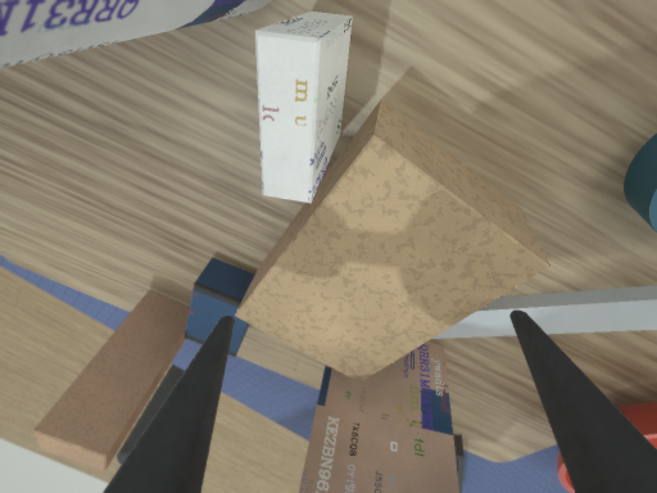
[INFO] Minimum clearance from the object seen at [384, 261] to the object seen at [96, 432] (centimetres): 8 cm
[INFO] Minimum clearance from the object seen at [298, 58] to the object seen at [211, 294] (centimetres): 10 cm
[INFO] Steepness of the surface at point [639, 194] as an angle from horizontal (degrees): 90°
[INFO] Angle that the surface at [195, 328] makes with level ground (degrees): 0°
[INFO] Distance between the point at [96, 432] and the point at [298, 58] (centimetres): 20 cm
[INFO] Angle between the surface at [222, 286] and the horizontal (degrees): 89°
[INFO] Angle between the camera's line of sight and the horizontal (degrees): 51°
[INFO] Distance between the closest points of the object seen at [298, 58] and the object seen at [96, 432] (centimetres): 16 cm
